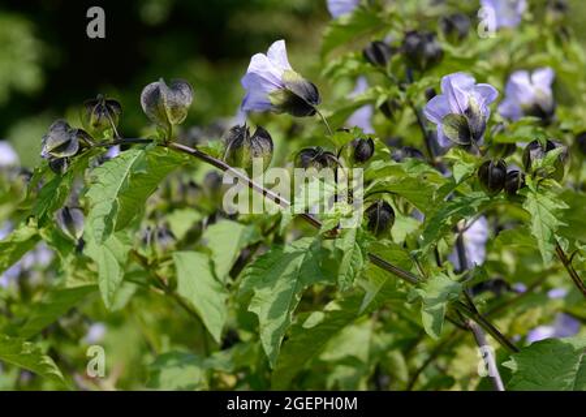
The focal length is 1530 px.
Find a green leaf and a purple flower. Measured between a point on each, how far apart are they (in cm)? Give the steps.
Green leaf: pixel (280, 288), depth ≈ 67.0 cm
Purple flower: pixel (278, 85), depth ≈ 72.5 cm
Gap across the image ≈ 9.3 cm
Depth gap = 72.5 - 67.0 = 5.5 cm
Straight-line distance = √(gap across the image² + depth gap²) = √(9.3² + 5.5²) = 10.8 cm
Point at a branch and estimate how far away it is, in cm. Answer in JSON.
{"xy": [318, 226], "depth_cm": 68.2}
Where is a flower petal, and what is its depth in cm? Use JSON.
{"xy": [263, 71], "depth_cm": 72.3}
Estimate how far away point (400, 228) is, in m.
0.73
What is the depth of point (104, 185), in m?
0.66
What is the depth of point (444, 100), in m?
0.70
